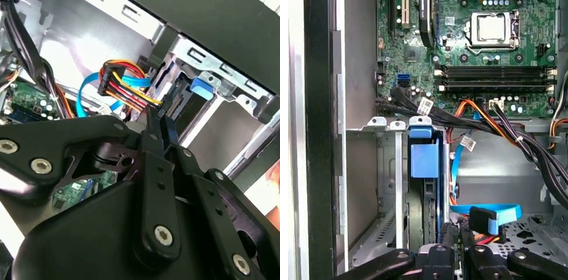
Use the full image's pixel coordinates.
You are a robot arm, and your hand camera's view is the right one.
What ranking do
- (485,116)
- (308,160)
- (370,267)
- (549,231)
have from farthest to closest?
1. (549,231)
2. (485,116)
3. (308,160)
4. (370,267)

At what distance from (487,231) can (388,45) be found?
28.3 cm

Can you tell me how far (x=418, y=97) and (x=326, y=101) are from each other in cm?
16.6

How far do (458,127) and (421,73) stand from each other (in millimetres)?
104

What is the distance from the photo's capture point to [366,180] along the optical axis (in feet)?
0.95

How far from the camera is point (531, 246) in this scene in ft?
0.82

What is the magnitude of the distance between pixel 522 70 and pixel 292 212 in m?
0.40

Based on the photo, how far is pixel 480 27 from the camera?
1.011 feet

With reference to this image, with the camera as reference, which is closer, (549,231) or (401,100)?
(401,100)

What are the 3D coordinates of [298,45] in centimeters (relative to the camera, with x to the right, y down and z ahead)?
(-19.2, -14.0, 35.4)

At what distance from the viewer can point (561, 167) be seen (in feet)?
0.76

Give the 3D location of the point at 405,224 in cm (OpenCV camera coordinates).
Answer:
(-1.8, 6.9, 18.9)

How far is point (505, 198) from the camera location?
13.02 inches

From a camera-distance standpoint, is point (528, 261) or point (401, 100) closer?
point (528, 261)

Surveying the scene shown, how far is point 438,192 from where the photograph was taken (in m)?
0.19

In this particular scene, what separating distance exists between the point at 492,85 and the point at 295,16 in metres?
0.31

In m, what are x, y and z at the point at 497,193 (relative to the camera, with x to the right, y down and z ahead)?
(0.102, 0.078, 0.332)

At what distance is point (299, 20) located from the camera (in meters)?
0.35

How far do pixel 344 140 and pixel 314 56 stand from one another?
2.50 inches

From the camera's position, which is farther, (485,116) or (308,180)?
(485,116)

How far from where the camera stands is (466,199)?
336 mm

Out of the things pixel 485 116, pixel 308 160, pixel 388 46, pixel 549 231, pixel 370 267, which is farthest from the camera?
pixel 388 46

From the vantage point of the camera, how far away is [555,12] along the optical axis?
305mm
